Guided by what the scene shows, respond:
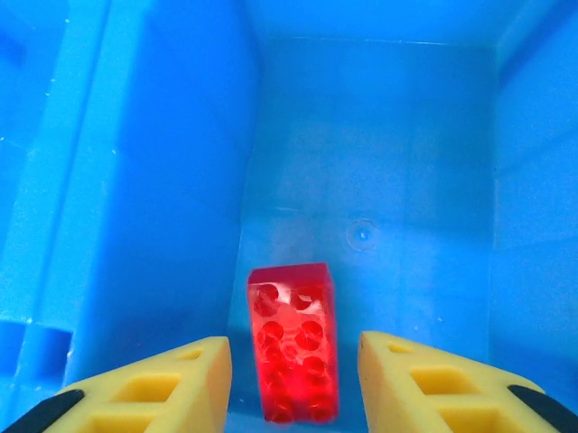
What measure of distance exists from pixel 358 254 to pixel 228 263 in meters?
0.064

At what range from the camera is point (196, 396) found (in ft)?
0.210

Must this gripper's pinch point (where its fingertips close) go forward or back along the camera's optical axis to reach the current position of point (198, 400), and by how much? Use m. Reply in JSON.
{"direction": "back", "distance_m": 0.028}

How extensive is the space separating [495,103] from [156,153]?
0.557 ft

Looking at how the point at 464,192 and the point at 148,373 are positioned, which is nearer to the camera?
the point at 148,373

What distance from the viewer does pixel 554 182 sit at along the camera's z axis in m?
0.129

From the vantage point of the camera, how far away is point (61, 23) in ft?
0.684

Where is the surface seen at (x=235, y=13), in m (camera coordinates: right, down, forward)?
(-0.023, -0.086, 0.147)

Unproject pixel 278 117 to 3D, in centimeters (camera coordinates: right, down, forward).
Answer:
(-0.6, -5.4, 19.3)

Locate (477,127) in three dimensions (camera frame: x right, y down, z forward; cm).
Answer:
(9.7, -4.6, 18.1)

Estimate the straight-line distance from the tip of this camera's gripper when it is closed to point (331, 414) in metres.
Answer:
0.059

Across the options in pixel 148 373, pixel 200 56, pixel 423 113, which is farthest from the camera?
pixel 423 113

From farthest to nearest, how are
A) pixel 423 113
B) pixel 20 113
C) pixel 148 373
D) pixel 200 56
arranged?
pixel 20 113
pixel 423 113
pixel 200 56
pixel 148 373

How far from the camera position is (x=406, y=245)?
0.575 feet

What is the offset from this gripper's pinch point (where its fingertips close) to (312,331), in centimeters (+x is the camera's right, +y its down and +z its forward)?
(0.7, 0.7, 3.8)

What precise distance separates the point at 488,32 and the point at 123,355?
0.211 metres

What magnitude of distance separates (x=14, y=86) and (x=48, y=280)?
0.656ft

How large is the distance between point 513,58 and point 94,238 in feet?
0.634

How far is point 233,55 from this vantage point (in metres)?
0.150

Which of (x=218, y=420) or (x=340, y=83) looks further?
(x=340, y=83)

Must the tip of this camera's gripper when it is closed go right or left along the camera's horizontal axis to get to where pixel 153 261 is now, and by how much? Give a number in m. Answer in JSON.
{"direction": "left", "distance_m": 0.040}

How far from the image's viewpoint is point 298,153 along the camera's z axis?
7.43 inches

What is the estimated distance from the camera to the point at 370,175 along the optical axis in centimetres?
18.3

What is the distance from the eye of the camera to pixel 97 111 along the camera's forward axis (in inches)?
3.23

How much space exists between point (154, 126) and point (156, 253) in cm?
3.6

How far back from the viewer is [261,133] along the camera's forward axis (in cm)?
19.2

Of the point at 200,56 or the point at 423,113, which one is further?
the point at 423,113
